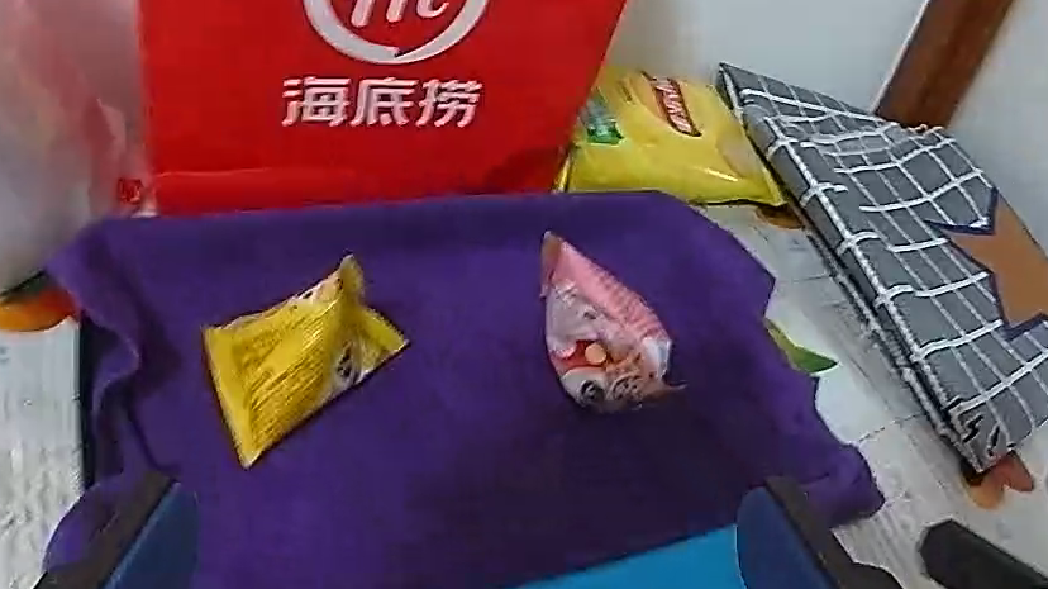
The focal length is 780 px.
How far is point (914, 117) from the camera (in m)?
0.68
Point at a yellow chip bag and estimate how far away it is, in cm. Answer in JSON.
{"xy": [663, 139], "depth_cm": 48.2}
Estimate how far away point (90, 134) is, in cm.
35.6
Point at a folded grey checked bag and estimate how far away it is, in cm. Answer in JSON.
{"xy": [929, 247], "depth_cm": 52.0}
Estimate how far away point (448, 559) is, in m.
0.30
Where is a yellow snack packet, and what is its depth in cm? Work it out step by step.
Pixel: (296, 355)
Edges: (265, 309), (325, 406)
Apparent size = sqrt((325 - 265)^2 + (406 - 309)^2) = 114 px
Actual size ≈ 4.8 cm
Distance from the camera = focal length * actual size / apparent size = 780 * 4.8 / 114 = 32.8 cm
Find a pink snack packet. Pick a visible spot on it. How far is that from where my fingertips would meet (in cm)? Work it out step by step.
Where the fingertips would meet: at (469, 479), depth ≈ 13.1 cm
Pink snack packet: at (606, 348), depth ≈ 35.5 cm
Forward = object depth - fingertip depth = 35.5 - 13.1 = 22.4 cm
Right of the fingertips ≈ 6.3 cm
Down from the fingertips ≈ -0.1 cm
Straight-line distance = sqrt(forward^2 + right^2 + down^2) = sqrt(22.4^2 + 6.3^2 + (-0.1)^2) = 23.3 cm
